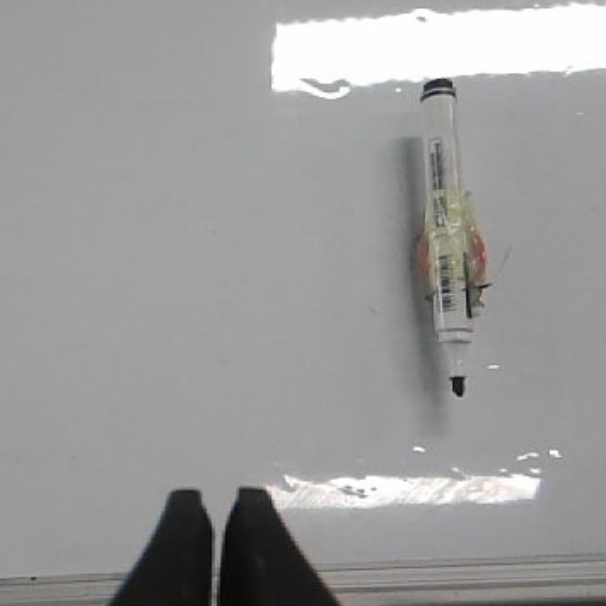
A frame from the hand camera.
1. How far ahead along the tool axis is the marker from the TCP? I need it in centimeters. Digits only.
23.3
2. sideways move needed to align with the marker? I need it in centimeters. Digits only. Positive means left.
-9.8
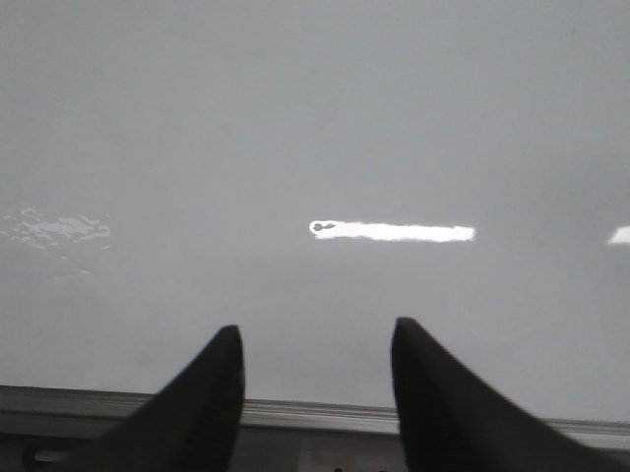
3. How far ahead along the tool axis is the whiteboard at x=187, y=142 from the TCP? I need it in centimeters. Digits only.
26.7
4. sideways move needed to align with the whiteboard? I need it in centimeters. Digits only. Count left as positive.
9.6
